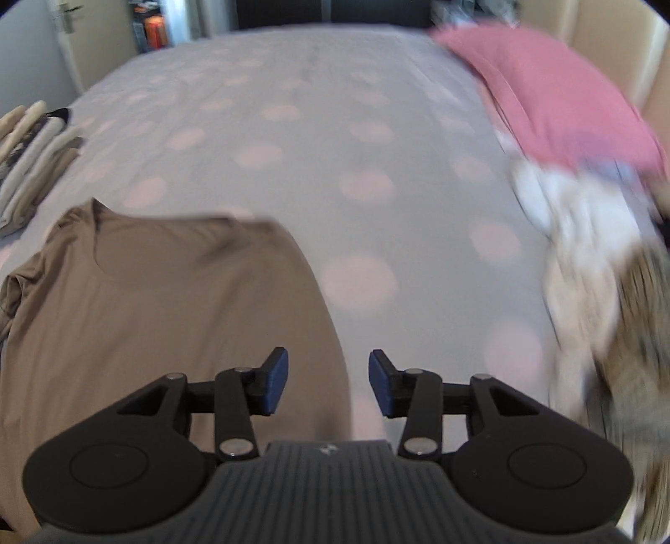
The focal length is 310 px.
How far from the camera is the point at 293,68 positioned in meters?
0.690

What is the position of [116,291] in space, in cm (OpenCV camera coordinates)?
(-25.7, 0.8, 31.8)

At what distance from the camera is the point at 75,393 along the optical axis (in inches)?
9.51

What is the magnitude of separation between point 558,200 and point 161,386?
0.493 metres

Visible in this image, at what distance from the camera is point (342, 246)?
34.8cm

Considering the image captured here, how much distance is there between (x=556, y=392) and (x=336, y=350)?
0.227m

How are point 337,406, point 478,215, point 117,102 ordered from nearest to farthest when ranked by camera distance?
1. point 337,406
2. point 478,215
3. point 117,102

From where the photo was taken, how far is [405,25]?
1.604m

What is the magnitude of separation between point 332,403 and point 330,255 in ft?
0.523

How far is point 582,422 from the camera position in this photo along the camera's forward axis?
7.15 inches

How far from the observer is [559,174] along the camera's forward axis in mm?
366

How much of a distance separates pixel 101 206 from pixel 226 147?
227mm

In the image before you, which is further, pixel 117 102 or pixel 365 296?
pixel 117 102

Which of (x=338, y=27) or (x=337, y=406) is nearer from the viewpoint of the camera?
(x=337, y=406)

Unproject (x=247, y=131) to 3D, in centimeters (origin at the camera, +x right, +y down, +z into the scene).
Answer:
(-14.4, -27.0, 49.8)

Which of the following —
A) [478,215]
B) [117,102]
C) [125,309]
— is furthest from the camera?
[117,102]

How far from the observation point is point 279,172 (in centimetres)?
42.6

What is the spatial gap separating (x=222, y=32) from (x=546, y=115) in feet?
7.717

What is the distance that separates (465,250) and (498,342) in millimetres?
118

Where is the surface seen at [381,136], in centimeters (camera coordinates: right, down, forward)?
(8.7, -24.6, 48.0)

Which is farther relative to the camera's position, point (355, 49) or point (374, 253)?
point (355, 49)

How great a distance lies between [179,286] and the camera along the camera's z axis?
32.2cm

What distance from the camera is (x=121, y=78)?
2.922 feet
